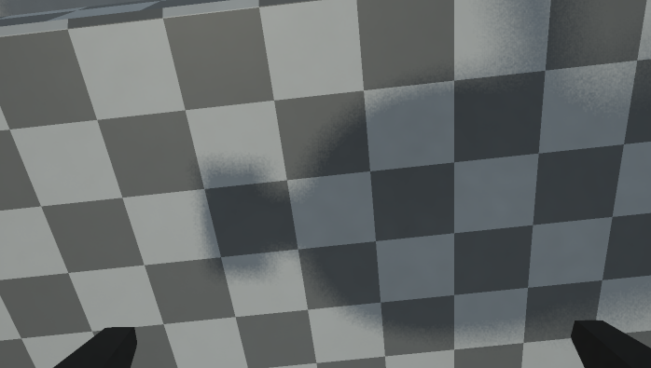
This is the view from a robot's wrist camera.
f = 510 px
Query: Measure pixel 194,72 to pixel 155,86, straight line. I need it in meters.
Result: approx. 0.011 meters
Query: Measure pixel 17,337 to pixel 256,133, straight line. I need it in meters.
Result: approx. 0.109 meters
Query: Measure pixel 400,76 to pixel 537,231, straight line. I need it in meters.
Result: approx. 0.065 meters
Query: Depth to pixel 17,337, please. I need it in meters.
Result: approx. 0.168 meters
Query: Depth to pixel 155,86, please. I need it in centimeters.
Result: approx. 13.0 centimeters
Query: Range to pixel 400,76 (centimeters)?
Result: approx. 13.0 centimeters
